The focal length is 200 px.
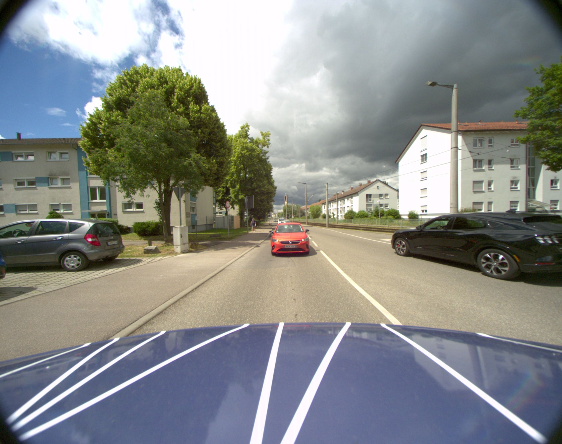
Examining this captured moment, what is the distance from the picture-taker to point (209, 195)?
28434mm

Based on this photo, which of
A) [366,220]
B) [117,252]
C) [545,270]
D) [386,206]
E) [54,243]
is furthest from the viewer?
[386,206]

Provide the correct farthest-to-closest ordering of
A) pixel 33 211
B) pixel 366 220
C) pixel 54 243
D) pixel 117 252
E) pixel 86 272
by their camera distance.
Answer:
pixel 366 220 > pixel 33 211 > pixel 117 252 > pixel 86 272 > pixel 54 243

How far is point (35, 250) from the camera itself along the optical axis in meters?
5.63

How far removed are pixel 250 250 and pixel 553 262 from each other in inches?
397

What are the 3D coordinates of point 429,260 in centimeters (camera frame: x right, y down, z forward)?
(476, 116, 637)

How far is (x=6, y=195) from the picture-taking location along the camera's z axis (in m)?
20.1

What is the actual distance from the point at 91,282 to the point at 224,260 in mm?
4114

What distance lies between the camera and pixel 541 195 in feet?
83.3

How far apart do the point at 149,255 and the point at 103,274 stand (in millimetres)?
2172

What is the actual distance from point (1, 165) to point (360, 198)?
198 feet

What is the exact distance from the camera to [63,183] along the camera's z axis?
67.0ft

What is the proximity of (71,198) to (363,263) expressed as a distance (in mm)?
28181

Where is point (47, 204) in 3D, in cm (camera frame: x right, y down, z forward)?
(-2406, -203, 2024)

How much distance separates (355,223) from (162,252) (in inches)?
1359

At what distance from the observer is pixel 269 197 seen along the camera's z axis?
3220 cm

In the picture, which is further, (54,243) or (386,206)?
(386,206)

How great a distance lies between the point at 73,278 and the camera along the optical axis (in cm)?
581

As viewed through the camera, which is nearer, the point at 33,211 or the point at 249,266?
the point at 249,266

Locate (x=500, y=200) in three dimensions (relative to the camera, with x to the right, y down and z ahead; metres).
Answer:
(27.86, -3.04, 25.20)

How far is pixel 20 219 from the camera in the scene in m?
20.2

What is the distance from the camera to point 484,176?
82.2 ft

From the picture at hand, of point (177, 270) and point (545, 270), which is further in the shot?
point (177, 270)
